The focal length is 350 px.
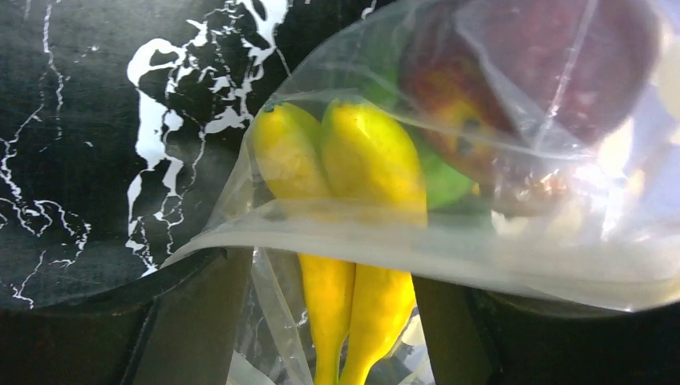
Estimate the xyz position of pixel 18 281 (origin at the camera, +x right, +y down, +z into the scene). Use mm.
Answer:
(-120, 32, 130)

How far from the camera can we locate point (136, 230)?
6.00 inches

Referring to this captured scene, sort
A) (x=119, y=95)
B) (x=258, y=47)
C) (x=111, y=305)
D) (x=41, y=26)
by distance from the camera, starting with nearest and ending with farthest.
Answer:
(x=111, y=305), (x=41, y=26), (x=119, y=95), (x=258, y=47)

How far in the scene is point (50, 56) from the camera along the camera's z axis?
0.354 feet

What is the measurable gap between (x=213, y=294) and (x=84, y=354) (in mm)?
53

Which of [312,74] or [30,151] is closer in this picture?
[30,151]

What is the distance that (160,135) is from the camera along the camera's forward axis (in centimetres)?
14.1

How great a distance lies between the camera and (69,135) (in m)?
0.120

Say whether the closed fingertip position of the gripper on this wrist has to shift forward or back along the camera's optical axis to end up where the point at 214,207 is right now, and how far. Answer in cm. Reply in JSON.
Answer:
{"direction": "forward", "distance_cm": 2.6}

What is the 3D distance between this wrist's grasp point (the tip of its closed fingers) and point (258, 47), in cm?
8.9

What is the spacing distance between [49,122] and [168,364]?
0.306 ft

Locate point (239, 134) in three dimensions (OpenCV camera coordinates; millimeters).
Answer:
(-45, -29, 166)

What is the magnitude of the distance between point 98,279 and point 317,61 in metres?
0.141

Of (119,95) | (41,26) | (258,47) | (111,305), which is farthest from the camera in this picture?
(258,47)

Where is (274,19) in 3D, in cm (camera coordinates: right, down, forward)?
(-2.6, -7.8, 15.2)

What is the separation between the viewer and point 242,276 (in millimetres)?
140

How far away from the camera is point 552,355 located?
5.4 centimetres

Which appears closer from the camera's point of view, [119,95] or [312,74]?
[119,95]

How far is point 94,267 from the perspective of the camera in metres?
0.147

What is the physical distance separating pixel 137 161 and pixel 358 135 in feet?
0.301

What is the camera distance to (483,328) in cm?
7.7

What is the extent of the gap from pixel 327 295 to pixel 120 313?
94 mm

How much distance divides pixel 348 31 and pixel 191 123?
92mm

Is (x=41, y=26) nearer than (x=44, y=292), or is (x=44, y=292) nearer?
(x=41, y=26)

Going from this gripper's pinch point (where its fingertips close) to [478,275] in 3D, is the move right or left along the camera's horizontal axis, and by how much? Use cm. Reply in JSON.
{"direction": "right", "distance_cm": 4.2}

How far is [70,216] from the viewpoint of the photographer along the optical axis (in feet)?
0.433

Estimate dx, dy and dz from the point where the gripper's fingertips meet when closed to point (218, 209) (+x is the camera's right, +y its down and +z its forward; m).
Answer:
(-0.057, -0.011, 0.028)
